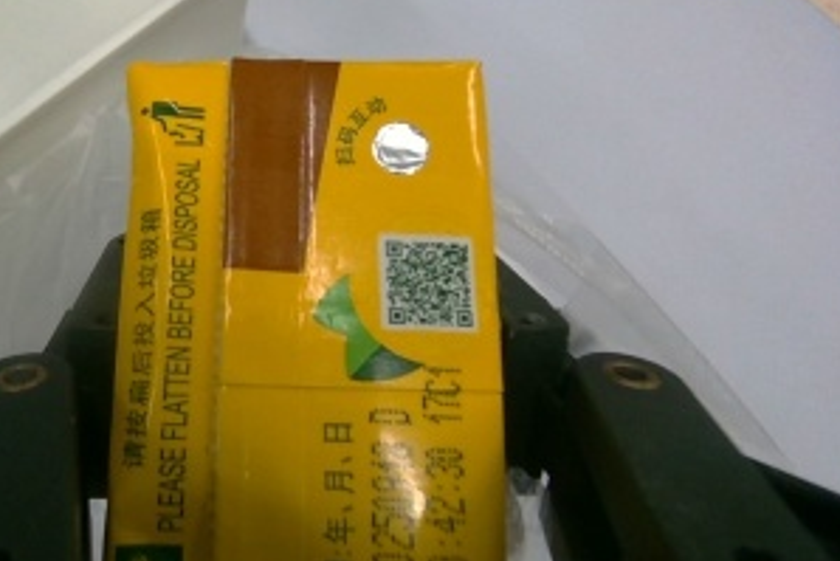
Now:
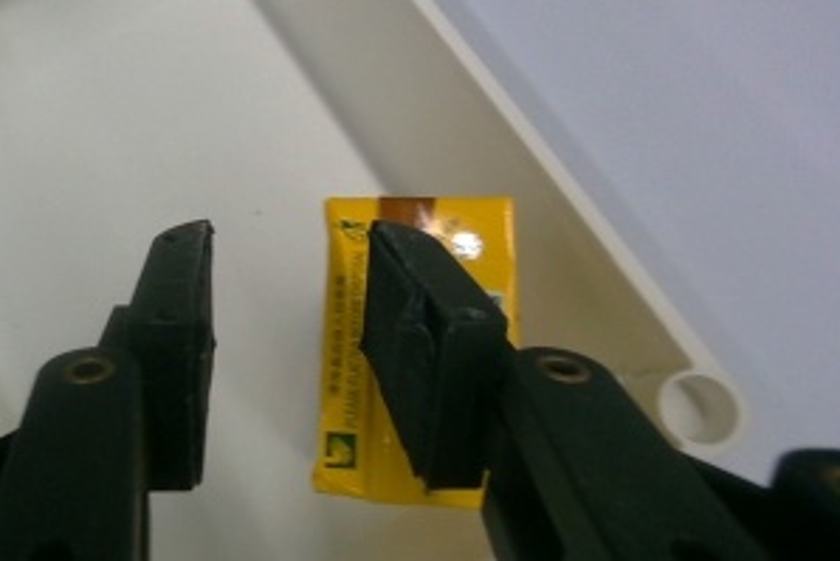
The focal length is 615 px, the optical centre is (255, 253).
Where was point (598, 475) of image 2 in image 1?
on the gripper
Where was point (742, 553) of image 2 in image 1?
on the gripper
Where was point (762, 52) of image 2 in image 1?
out of view
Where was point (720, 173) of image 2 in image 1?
out of view
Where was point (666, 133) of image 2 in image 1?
out of view
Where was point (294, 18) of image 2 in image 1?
out of view
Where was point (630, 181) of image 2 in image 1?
out of view
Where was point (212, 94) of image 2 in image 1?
out of view
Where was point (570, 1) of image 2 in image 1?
out of view
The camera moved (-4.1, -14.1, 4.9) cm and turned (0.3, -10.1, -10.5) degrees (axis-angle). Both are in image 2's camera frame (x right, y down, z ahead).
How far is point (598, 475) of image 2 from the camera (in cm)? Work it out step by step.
Match in image 1: it moves with the camera, so can't triangulate
Depth by eye ≈ 5.6 cm
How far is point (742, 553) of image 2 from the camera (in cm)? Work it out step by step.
Match in image 1: it moves with the camera, so can't triangulate
Depth by eye ≈ 4.8 cm
